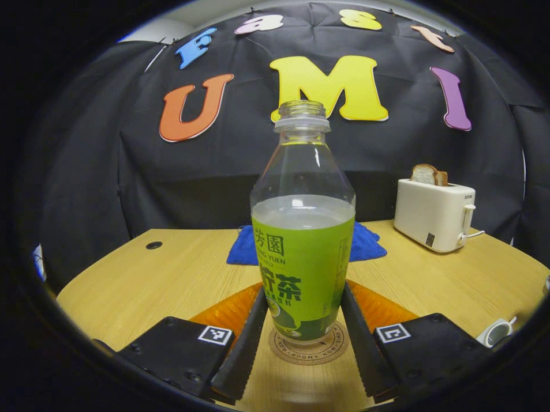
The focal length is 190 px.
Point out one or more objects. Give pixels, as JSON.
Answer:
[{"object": "coaster", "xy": [309, 348]}, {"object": "water bottle", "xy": [302, 229]}]

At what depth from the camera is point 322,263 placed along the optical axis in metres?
0.086

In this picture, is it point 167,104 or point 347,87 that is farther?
point 167,104

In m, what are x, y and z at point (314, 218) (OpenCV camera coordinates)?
(0.018, 0.006, 0.083)

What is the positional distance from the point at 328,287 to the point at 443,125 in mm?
653

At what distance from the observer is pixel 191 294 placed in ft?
0.776

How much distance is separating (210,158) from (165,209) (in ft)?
0.891

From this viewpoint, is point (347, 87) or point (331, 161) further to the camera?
point (347, 87)

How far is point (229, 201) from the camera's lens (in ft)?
1.680

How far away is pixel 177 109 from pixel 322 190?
2.173 feet

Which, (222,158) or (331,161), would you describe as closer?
(331,161)

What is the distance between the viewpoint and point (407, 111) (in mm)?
366

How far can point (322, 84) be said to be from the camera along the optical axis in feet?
1.333

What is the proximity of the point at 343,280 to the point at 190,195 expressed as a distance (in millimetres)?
531

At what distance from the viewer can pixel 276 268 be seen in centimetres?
9.3

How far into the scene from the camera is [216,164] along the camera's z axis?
48.9 cm

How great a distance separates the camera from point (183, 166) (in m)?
0.505

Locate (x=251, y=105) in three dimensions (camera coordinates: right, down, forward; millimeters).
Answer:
(-78, -329, 455)
